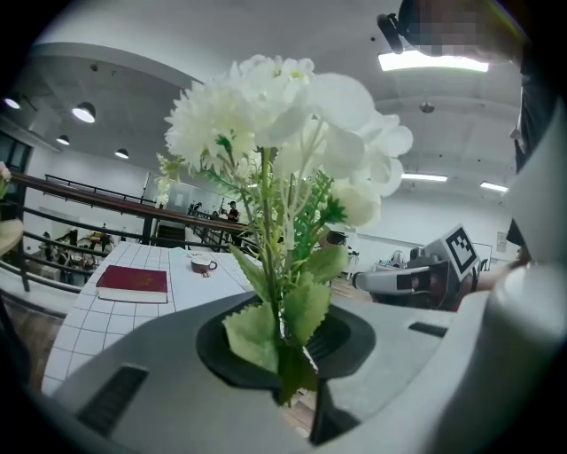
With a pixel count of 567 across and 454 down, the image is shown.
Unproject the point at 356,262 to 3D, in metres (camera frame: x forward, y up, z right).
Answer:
(3.756, -1.165, 2.260)

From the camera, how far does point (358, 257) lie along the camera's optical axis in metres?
3.812

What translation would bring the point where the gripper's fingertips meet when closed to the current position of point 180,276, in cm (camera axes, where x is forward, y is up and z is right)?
(38.2, -17.6, -47.1)

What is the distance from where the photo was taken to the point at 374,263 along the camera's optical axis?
3.424 metres

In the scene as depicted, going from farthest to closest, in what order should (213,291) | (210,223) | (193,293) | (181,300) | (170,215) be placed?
(210,223) > (170,215) > (213,291) > (193,293) > (181,300)

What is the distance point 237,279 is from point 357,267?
4.155 metres

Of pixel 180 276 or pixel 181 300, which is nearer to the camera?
pixel 181 300

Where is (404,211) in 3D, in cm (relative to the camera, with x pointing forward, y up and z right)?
(325.2, 42.2, 368.9)

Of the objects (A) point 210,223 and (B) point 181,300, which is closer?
(B) point 181,300

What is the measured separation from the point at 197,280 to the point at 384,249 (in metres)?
4.506

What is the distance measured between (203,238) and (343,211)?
14.347ft

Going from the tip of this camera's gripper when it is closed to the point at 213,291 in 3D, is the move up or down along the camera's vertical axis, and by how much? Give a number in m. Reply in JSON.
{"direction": "down", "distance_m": 0.217}

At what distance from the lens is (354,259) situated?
3.773m

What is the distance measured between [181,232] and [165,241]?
4766 mm

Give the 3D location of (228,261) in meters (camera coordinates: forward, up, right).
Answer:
(0.885, -0.253, -0.389)

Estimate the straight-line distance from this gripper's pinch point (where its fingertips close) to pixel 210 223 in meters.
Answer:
1.185

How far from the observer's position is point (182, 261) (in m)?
0.646

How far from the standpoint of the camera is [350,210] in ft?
0.278

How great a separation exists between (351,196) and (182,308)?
516 mm

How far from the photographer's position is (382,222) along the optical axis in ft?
11.824

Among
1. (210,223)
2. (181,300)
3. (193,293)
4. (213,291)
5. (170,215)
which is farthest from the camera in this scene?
(210,223)

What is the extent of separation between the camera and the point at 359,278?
158 mm

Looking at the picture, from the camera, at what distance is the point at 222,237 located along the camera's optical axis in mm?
2763

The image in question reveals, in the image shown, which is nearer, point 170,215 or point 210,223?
point 170,215

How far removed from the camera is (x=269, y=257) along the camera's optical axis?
88 mm

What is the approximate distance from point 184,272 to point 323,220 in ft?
2.333
